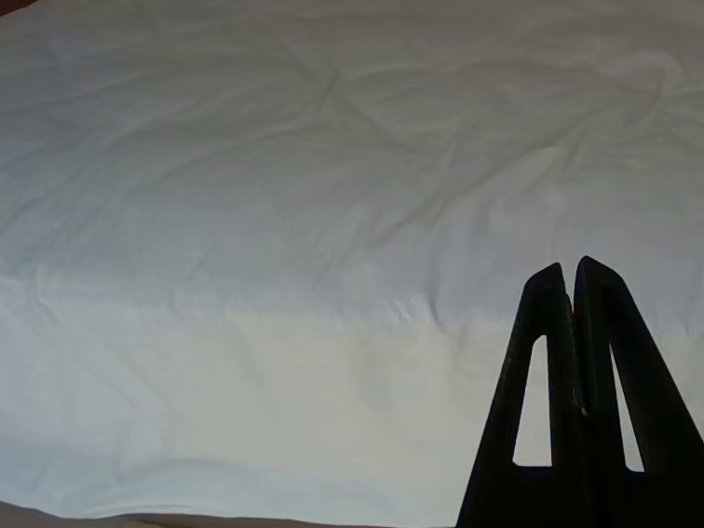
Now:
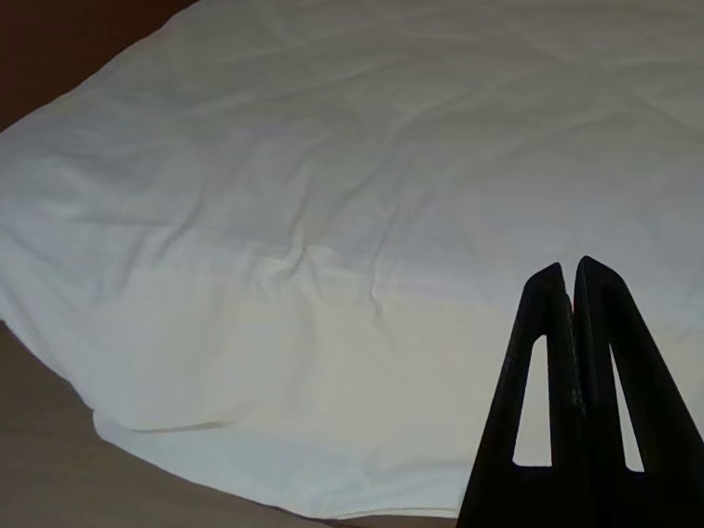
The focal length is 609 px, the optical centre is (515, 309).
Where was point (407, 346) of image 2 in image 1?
[94, 349]
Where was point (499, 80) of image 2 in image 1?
[235, 92]
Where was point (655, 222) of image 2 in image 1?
[299, 225]
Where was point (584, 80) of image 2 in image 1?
[316, 90]
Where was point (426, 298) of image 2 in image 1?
[91, 303]
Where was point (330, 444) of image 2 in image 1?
[72, 446]
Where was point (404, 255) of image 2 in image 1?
[69, 263]
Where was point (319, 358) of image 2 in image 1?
[27, 363]
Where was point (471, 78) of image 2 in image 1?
[210, 91]
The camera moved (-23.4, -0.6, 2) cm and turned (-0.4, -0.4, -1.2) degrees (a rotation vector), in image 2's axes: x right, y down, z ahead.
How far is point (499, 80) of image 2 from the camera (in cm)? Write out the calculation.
Same point in image 1: (235, 92)
Lens distortion: small
Without the rotation = (235, 92) rotated by (0.4, 0.4, 1.2) degrees = (244, 82)
Disparity in x = 244 - 499 = -255 px
Pixels from centre = 244 - 515 = -271 px
Depth = (focal length * move right - pixels from centre * move ahead) / disparity = (609 * (-23.4) - (-271) * 2) / (-255) = (-14250.6 - (-542)) / (-255) = -13708.6 / (-255) = 53.8 cm
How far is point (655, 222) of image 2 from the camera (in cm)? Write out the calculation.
Same point in image 1: (299, 225)
Lens distortion: small
Without the rotation = (299, 225) rotated by (0.4, 0.4, 1.2) degrees = (305, 216)
Disparity in x = 305 - 655 = -350 px
Pixels from centre = 305 - 515 = -210 px
Depth = (focal length * move right - pixels from centre * move ahead) / disparity = (609 * (-23.4) - (-210) * 2) / (-350) = (-14250.6 - (-420)) / (-350) = -13830.6 / (-350) = 39.5 cm
